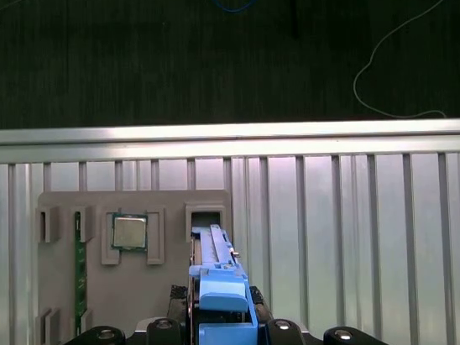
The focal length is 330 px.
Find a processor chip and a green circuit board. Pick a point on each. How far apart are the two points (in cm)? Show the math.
Processor chip: at (129, 237), depth: about 34.0 cm
Green circuit board: at (81, 274), depth: about 33.6 cm
Difference across the image: about 6.2 cm
Depth difference = 34.0 - 33.6 = 0.4 cm
Distance = sqrt(difference across the image^2 + depth difference^2) = sqrt(6.2^2 + 0.4^2) = 6.2 cm
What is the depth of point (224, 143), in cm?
36.5
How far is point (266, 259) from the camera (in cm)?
35.9
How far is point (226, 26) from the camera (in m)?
1.199
